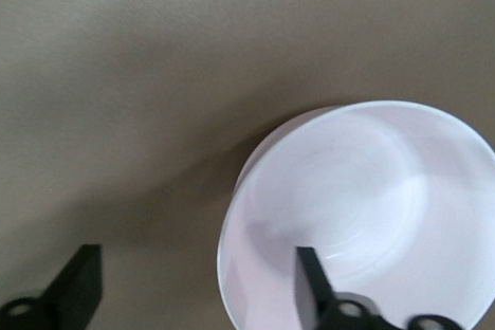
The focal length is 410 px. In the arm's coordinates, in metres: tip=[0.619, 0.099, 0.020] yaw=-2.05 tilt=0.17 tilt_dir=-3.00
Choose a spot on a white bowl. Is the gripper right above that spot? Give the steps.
White bowl: pixel (391, 186)
Spot straight below the gripper: (196, 226)
Gap right in the picture ≈ 0.096 m
Gap up in the picture ≈ 0.014 m
Picture right, in the arm's axes = (cos(yaw), sin(yaw)) = (cos(-2.05), sin(-2.05)) = (-0.461, -0.887)
Picture up, in the arm's axes = (-sin(yaw), cos(yaw)) = (0.887, -0.461)
Move = gap right · picture right + gap up · picture up = 0.096 · (-0.461, -0.887) + 0.014 · (0.887, -0.461) = (-0.032, -0.092) m
Target = tip + move = (0.619, 0.099) + (-0.032, -0.092) = (0.587, 0.007) m
Length of the move = √((-0.032)² + (-0.092)²) = 0.097 m
Lined up (within 0.02 m)? 0.097 ≥ 0.02, so no
